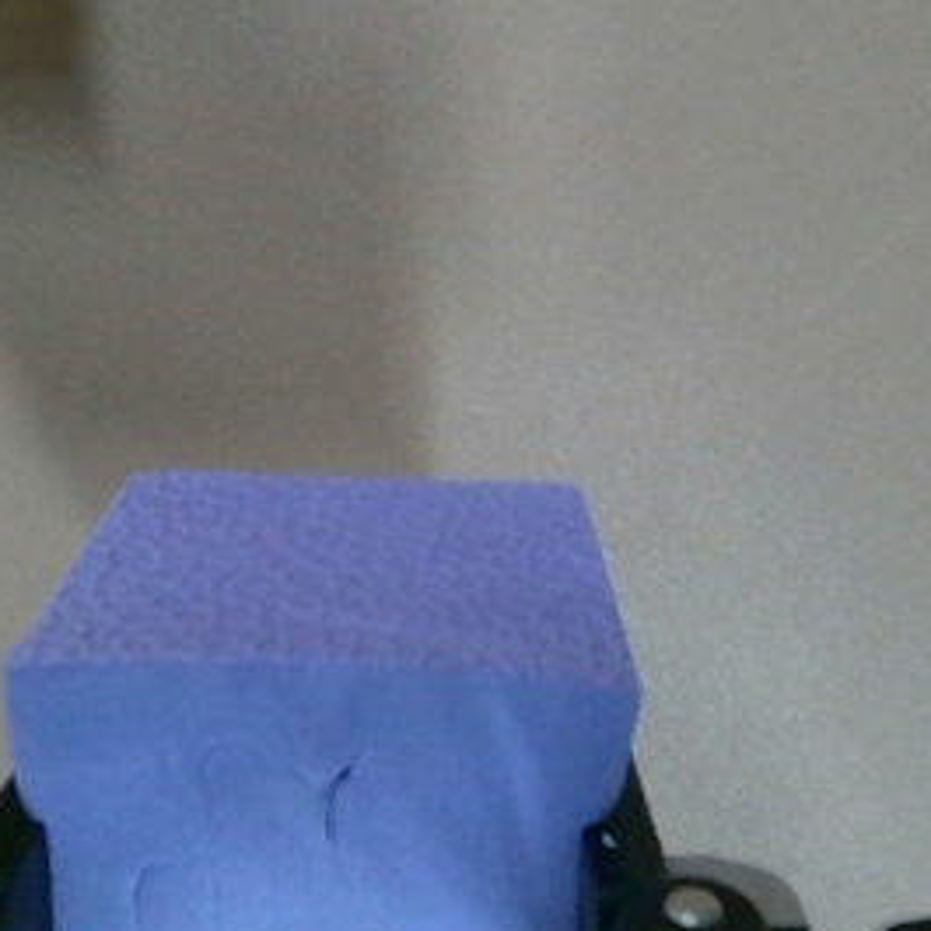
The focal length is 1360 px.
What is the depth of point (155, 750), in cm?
12.8
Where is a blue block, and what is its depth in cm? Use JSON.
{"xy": [323, 712], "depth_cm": 12.7}
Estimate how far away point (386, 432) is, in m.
0.25
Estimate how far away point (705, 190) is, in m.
0.25
